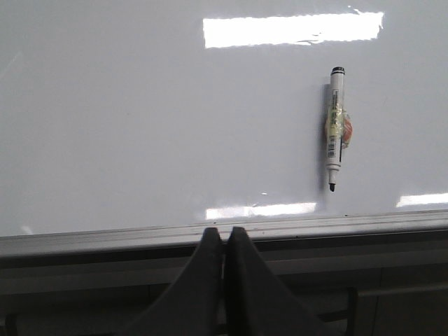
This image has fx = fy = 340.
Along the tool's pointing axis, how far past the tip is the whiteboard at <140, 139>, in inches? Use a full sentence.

The approach-axis offset between the TCP and the whiteboard at <140, 139> is 9.5 in.

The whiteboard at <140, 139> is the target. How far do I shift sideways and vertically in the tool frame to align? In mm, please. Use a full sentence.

The in-plane displacement from the gripper axis to the whiteboard at <140, 139> amounts to 83 mm to the left and 39 mm down.

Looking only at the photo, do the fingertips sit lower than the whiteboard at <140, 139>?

Yes.

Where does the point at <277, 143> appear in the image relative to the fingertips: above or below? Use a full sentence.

The point at <277, 143> appears above the fingertips in the image.

